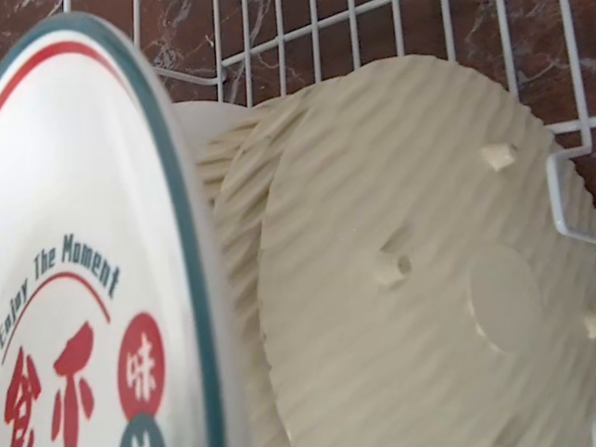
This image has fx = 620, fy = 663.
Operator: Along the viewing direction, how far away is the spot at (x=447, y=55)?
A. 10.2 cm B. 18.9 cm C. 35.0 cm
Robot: C
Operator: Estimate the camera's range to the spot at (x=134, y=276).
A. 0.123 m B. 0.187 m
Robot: A
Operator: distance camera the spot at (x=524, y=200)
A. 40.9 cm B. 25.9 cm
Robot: B
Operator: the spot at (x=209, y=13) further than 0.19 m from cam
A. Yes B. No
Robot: A
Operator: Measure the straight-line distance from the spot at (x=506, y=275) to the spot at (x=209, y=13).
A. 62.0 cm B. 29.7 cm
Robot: B
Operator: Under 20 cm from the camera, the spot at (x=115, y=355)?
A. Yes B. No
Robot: A
